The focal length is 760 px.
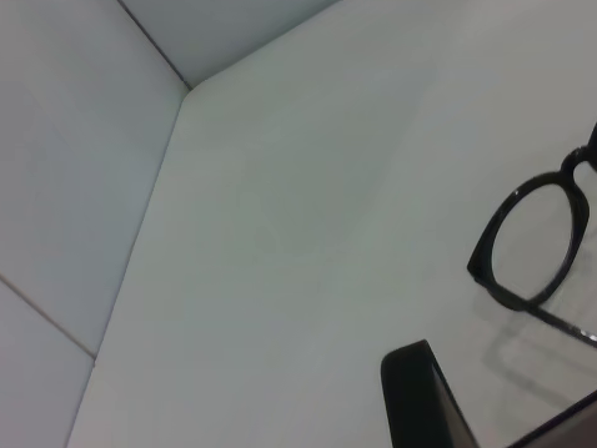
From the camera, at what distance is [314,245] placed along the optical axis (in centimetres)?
49.1

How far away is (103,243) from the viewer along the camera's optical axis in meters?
0.594

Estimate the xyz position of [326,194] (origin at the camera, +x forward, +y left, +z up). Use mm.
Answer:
(527, -19, 21)

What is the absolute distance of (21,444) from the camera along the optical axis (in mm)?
449

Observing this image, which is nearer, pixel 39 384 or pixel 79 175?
pixel 39 384

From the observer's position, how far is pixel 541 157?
42.9cm

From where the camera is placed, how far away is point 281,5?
2.566ft

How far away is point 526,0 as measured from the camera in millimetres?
562

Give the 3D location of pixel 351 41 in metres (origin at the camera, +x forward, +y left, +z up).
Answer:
(0.686, -0.047, 0.163)

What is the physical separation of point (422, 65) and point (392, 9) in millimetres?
129

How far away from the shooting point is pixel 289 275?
48.3 centimetres

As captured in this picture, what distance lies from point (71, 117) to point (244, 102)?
0.171 metres

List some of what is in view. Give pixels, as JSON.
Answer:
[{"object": "glasses", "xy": [538, 232]}]

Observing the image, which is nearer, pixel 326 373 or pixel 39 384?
pixel 326 373

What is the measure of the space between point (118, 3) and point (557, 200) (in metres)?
0.540

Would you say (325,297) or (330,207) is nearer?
(325,297)

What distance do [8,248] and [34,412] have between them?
4.36 inches

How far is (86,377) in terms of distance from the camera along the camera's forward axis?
52.0 cm
